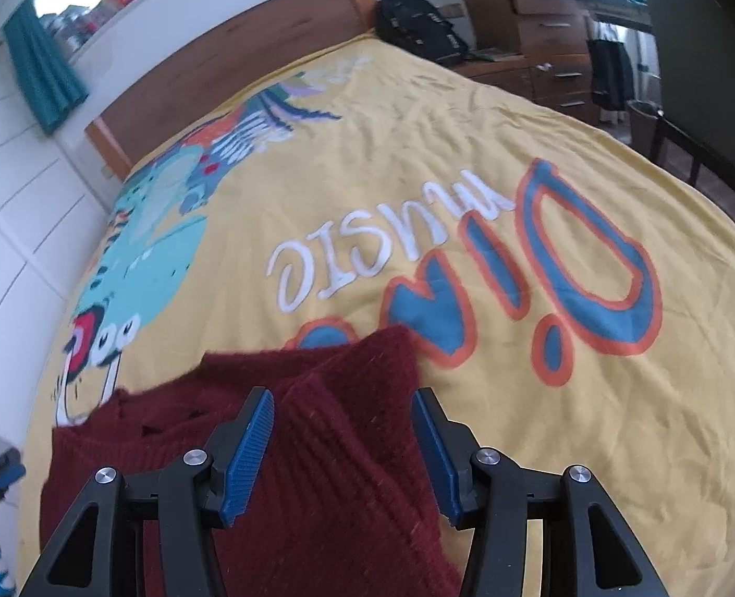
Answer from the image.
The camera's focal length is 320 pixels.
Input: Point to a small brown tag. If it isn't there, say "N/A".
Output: N/A
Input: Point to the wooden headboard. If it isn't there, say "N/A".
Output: [247, 42]
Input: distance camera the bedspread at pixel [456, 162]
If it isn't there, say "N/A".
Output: Roughly 0.390 m.
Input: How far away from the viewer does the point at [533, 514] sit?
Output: Roughly 0.063 m.
